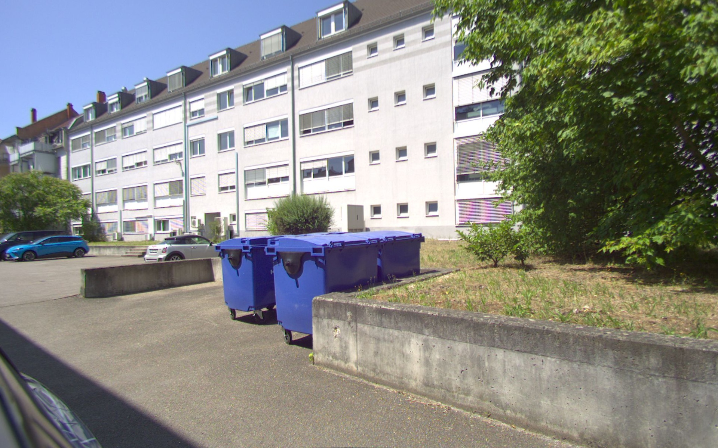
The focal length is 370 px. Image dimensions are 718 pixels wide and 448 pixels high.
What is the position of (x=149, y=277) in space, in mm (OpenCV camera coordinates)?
(-5087, 1327, 9294)

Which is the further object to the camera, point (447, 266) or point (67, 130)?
point (67, 130)

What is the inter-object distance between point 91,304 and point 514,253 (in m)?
8.12

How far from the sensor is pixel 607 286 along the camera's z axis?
386 cm

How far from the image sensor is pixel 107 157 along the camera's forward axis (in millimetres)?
37483

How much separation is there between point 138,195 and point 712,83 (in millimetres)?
38954

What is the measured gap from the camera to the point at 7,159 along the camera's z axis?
50757 mm

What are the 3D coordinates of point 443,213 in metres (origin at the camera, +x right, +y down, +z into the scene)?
(4.67, -0.46, 19.41)

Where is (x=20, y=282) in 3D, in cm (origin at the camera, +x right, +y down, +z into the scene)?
(-1125, 198, 1260)

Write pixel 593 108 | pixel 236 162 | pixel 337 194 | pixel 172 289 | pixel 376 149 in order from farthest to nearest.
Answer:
pixel 236 162 → pixel 337 194 → pixel 376 149 → pixel 172 289 → pixel 593 108

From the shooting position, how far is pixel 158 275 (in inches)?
373

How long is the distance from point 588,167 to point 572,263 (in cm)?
156

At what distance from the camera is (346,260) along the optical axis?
434cm

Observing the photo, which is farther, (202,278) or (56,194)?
(56,194)

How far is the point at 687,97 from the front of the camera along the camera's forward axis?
13.6 ft

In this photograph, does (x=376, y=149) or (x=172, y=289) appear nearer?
(x=172, y=289)

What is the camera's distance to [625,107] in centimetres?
416

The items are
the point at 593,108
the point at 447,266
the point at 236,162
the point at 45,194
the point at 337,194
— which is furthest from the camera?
the point at 45,194

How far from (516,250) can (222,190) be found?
2676 cm

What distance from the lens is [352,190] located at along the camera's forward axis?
2232 centimetres

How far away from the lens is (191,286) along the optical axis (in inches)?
383

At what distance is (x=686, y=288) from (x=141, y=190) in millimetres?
38416

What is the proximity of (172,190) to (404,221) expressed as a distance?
21951 mm
